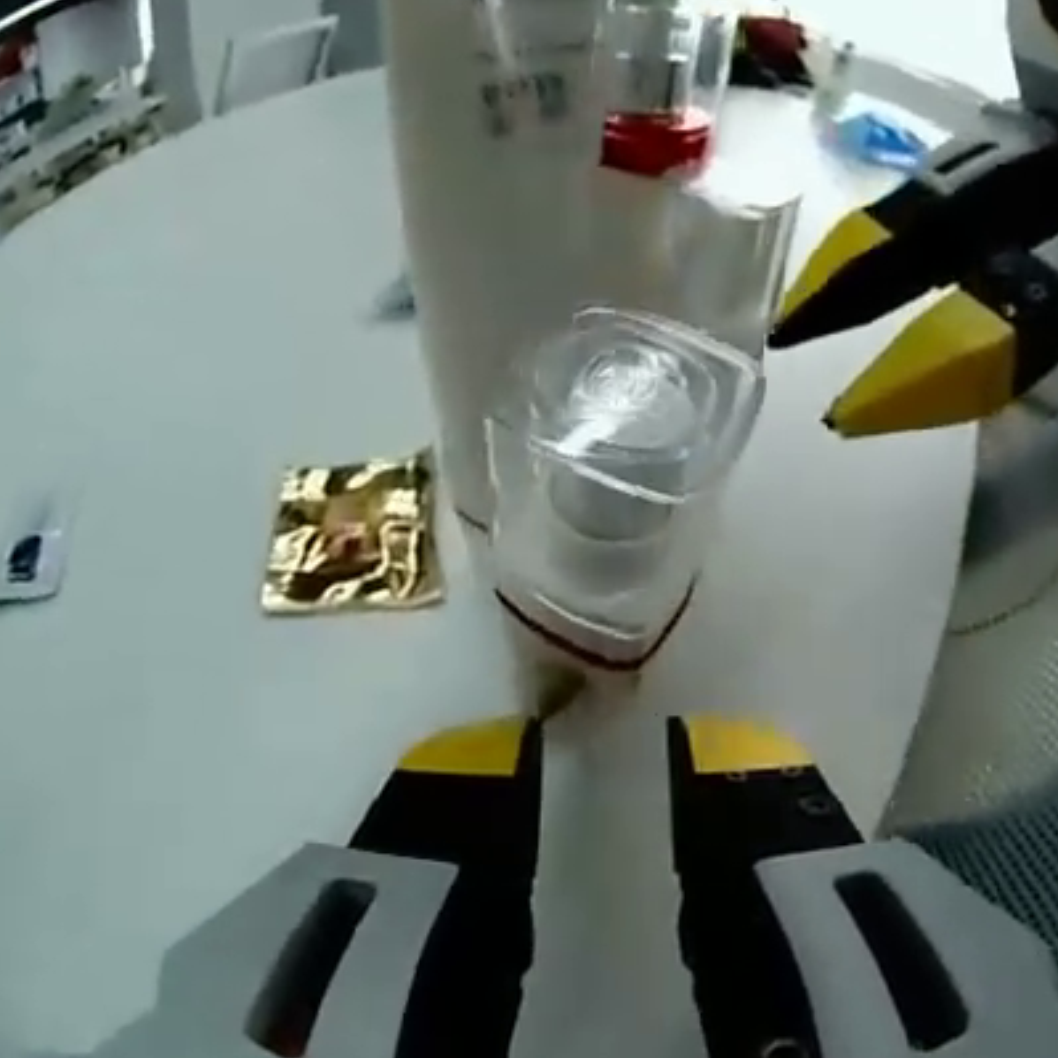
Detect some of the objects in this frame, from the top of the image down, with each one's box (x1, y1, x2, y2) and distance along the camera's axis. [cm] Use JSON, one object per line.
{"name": "white chair", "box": [212, 16, 337, 114], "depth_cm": 72.5}
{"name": "blue plastic wrapper", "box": [830, 111, 931, 172], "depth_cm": 55.8}
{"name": "clear cup", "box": [652, 167, 801, 358], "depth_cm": 10.5}
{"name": "gold foil packet", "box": [260, 451, 443, 615], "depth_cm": 18.2}

